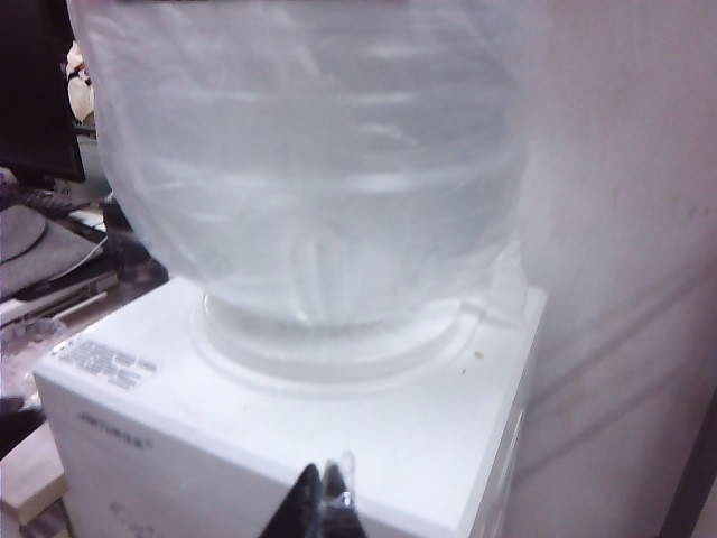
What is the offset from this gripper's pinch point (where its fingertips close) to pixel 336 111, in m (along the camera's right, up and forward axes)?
(-0.003, 0.103, 0.119)

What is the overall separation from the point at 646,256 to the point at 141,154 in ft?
1.279

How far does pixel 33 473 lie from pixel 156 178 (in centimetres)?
42.4

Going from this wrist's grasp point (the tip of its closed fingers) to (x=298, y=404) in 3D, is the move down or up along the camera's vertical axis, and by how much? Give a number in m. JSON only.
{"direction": "down", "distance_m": 0.044}

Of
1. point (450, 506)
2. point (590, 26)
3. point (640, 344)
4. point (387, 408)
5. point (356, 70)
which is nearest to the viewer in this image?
point (356, 70)

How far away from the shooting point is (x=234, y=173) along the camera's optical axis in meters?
0.231

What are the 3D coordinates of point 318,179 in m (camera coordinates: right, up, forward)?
(-0.021, 0.039, 0.230)

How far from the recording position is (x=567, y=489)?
1.815 feet

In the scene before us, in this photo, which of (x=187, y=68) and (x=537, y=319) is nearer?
(x=187, y=68)

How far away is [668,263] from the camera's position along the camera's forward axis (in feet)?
1.382

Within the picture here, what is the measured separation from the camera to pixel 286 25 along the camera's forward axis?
0.198 m

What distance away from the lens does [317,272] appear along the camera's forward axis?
262 millimetres

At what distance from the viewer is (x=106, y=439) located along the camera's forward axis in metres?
0.318

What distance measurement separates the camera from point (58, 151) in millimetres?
892

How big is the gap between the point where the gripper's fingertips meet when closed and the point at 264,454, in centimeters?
18.9

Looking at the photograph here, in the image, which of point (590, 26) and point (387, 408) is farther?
point (590, 26)

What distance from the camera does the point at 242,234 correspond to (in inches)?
9.63

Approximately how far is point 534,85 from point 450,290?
12.1cm

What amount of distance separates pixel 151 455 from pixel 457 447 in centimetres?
17.8

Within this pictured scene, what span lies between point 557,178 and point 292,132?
0.964ft

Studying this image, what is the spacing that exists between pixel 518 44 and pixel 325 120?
0.317 feet

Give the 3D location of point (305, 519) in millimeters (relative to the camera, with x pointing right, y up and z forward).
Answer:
(-9, -40, 81)

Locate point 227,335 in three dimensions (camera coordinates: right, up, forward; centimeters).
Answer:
(-9.1, -4.5, 33.7)

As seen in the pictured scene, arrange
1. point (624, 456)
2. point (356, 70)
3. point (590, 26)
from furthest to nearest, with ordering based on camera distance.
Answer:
point (624, 456) → point (590, 26) → point (356, 70)

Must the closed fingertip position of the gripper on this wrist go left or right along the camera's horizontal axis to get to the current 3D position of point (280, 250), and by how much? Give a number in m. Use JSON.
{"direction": "left", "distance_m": 0.033}

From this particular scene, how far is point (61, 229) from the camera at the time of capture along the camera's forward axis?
0.833 metres
